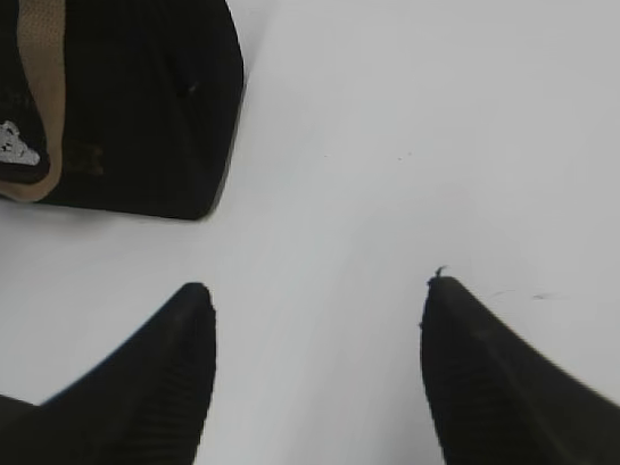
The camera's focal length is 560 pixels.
What is the Euclidean distance between point (404,104) and the black bag located at (131,82)? Tell me briefly. -> Around 25.3 cm.
Based on this photo, what's the distance between point (170,141) and point (558,270)? Tell me briefly. -> About 30.9 cm apart.
Which has the lower depth value, point (558,270) or the black bag located at (131,82)? Tell me briefly. -> The black bag located at (131,82) is nearer the lens.
Depth of point (404,104) from the viewer? Tell me briefly. -> 50.1 cm, roughly.
What distance separates point (44,159) from the camera? Tell me briefly. -> 38.6 cm from the camera.
Tell me how far into the scene point (21,175) sits, measured from the camera. Tell me briefly. -> Somewhere near 40.3 cm.
